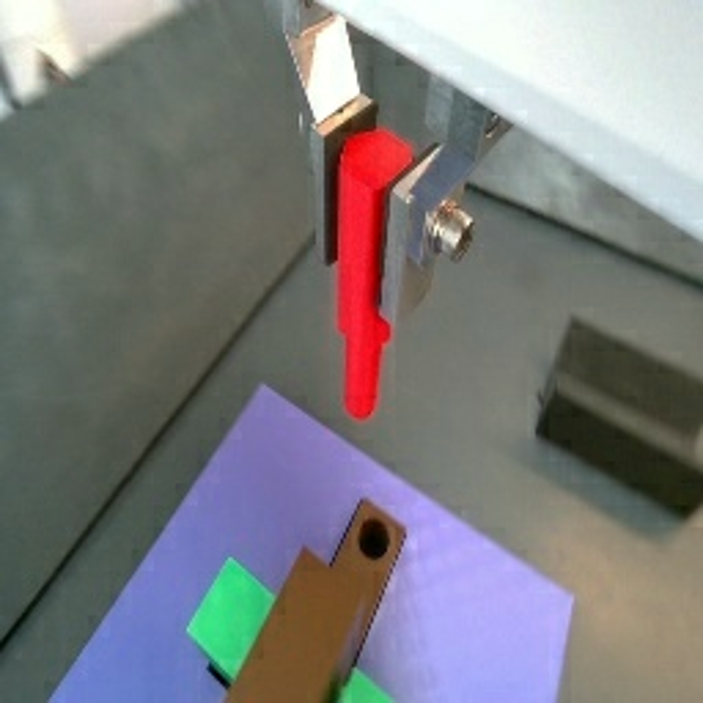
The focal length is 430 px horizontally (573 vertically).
Which has the larger depth value, pixel (405,671) or pixel (322,503)?
Answer:
pixel (322,503)
Which has the larger depth value, pixel (440,215) or pixel (575,567)?
Answer:
pixel (575,567)
Which has the larger depth value, pixel (149,512) or pixel (506,676)?
Answer:
pixel (149,512)
What's the camera's distance to pixel (701,212), in millimeters?
Answer:
58 mm
How far does pixel (701,212) sit from pixel (322,503), in millimeters?
Answer:
245 mm
What's the length of the vector from pixel (506,676) to pixel (575,567), in millimeters?
Answer:
117 mm
I want to know how far pixel (149,512) is from pixel (405,671). Use millimeters.
Answer:
212 mm
